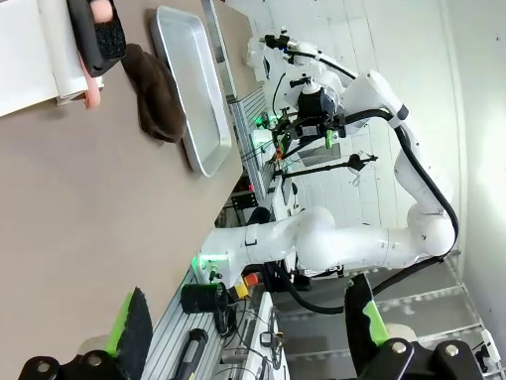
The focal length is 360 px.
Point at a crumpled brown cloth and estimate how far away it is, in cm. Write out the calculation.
Location: (153, 92)
Endpoints: (140, 45), (168, 142)
Apparent size = √((168 - 140)² + (142 - 45)²) = 101 px
True size ≈ 17.1 cm
Depth = focal length × true size / apparent size = 360 × 17.1 / 101 = 61.0 cm
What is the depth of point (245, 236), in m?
1.02
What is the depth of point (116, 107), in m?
0.50
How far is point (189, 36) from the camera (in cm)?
85.4
